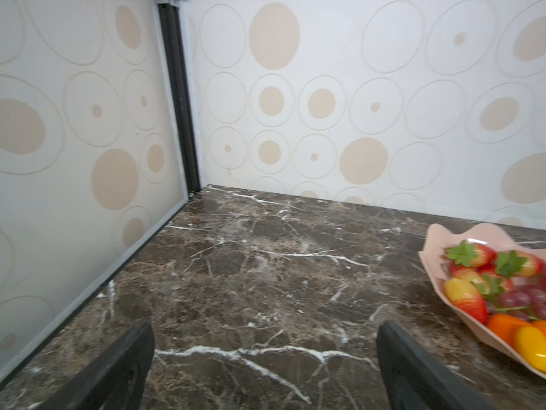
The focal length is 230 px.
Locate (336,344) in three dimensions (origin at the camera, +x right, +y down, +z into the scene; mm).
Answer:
(76, 158, 281)

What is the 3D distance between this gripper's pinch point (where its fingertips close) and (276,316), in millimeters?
231

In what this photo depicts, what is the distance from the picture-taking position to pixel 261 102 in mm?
532

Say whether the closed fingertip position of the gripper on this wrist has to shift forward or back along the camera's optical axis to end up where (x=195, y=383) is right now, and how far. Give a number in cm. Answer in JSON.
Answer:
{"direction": "forward", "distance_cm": 14.4}

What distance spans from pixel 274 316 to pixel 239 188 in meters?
0.39

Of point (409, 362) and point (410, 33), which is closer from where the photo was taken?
point (409, 362)

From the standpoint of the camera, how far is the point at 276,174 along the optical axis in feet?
1.98

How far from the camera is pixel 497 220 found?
1.766 feet

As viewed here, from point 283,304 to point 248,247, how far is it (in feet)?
0.42

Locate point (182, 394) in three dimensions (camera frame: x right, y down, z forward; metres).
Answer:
(-0.093, 0.180, 0.230)

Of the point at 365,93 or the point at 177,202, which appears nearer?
the point at 365,93

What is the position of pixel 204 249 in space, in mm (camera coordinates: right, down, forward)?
(-125, 76, 409)

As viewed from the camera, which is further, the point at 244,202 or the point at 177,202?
the point at 177,202

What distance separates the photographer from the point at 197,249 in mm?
410

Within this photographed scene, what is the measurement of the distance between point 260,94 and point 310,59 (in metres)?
0.12

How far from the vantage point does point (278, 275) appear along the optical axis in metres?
0.37

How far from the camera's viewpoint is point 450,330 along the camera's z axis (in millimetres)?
305

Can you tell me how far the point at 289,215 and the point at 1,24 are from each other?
0.48 meters

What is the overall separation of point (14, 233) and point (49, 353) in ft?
0.47

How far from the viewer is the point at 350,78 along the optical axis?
48.0 cm

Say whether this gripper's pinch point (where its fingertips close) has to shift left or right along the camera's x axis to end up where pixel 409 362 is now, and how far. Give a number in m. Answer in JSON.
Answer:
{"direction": "right", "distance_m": 0.049}

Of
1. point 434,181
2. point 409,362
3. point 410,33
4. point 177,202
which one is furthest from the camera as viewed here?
point 177,202

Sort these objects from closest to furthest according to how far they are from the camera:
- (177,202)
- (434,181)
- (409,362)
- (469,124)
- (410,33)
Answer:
(409,362), (410,33), (469,124), (434,181), (177,202)

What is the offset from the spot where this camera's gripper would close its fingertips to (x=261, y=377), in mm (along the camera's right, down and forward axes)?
(-9, 123, 153)

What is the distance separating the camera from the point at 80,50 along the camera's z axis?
1.060ft

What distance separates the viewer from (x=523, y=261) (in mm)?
320

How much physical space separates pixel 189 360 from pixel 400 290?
307 mm
